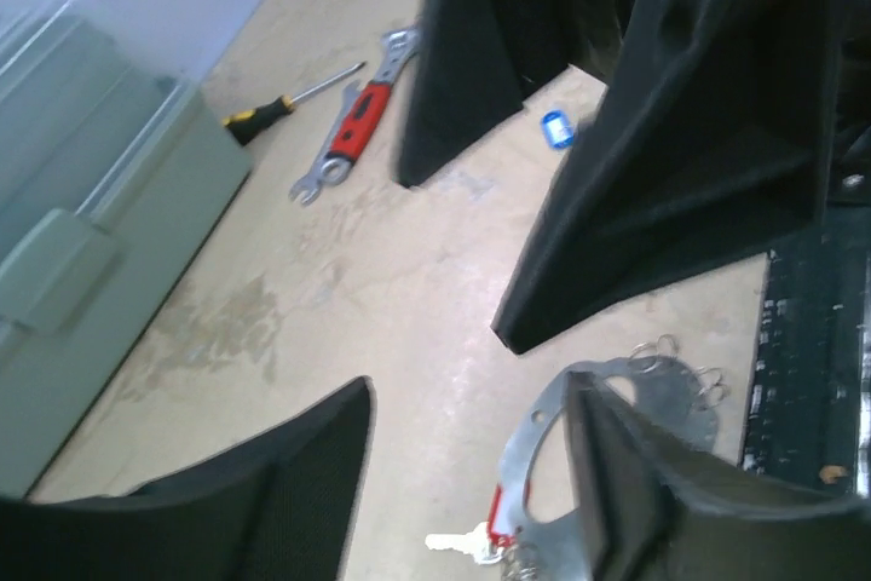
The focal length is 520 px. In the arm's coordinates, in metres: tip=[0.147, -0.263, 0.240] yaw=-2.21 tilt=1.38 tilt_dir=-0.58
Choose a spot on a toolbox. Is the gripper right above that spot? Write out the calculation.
Toolbox: at (56, 242)
Spot straight below the gripper: (585, 501)
Gap right in the image ≈ -0.377 m
Gap up in the image ≈ 0.178 m
Image right, in the arm's axes = (cos(yaw), sin(yaw)) = (cos(-2.21), sin(-2.21)) = (-0.597, -0.803)
Image up, in the arm's axes = (-sin(yaw), cos(yaw)) = (0.803, -0.597)
Move = gap right × image right + gap up × image up = -0.377 × (-0.597, -0.803) + 0.178 × (0.803, -0.597) = (0.368, 0.196) m
Target = tip + move = (0.147, -0.263) + (0.368, 0.196) = (0.515, -0.067) m
Length of the move = √(0.368² + 0.196²) = 0.417 m
Lined up (within 0.02 m)? 0.417 ≥ 0.02, so no
